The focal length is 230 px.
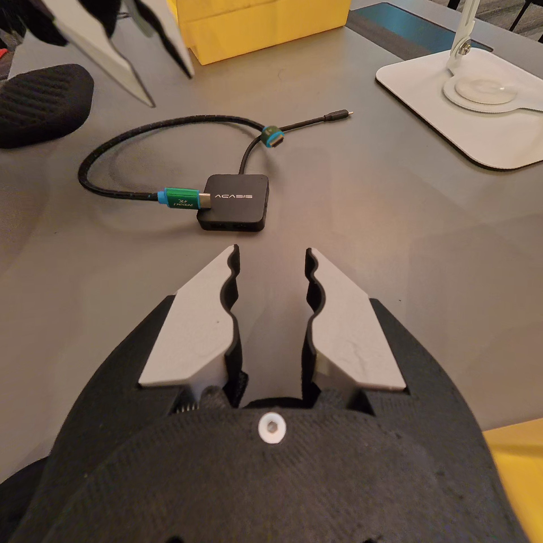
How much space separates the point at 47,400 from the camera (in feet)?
0.502

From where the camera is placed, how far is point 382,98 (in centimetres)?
29.0

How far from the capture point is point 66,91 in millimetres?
319

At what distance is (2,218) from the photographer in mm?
236

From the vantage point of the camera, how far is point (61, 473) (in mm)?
46

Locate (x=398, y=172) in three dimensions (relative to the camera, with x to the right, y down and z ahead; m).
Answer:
(0.127, -0.099, 0.228)

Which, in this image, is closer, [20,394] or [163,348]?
[163,348]

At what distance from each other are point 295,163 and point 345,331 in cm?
21.7

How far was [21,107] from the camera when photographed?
1.000ft

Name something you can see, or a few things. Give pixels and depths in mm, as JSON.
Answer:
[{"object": "grey desk", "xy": [382, 249], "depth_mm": 189}, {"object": "yellow box", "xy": [264, 32], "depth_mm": 359}, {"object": "black switch", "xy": [239, 202], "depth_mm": 208}]

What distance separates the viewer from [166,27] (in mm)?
175

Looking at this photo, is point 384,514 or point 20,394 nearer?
point 384,514

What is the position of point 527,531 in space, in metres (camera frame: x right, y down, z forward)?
(0.121, 0.123, 0.108)

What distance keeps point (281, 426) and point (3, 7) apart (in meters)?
0.330

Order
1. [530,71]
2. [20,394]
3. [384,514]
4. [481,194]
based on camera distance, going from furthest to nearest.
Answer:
1. [530,71]
2. [481,194]
3. [20,394]
4. [384,514]

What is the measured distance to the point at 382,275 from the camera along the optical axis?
0.178 m

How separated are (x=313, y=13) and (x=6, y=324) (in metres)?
0.563

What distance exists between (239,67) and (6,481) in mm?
502
